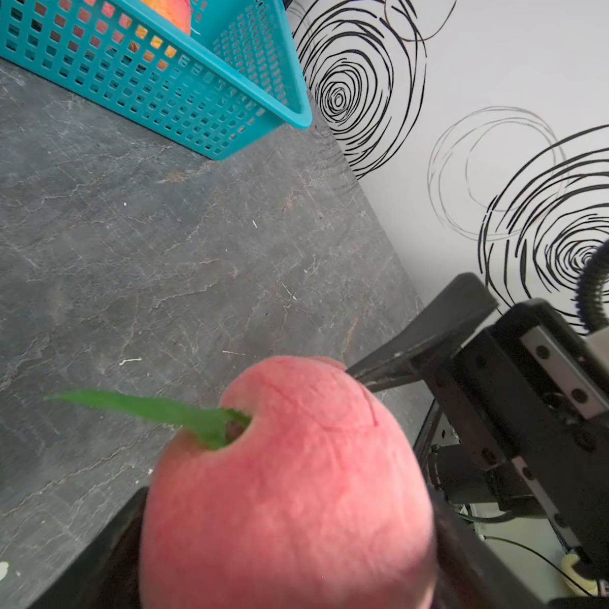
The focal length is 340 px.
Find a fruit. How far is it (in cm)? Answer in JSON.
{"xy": [290, 518], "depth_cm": 6.2}
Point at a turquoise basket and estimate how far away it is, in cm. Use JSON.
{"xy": [211, 87], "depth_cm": 27.5}
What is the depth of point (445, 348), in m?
0.17
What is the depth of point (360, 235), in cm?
56.4
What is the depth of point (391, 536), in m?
0.07
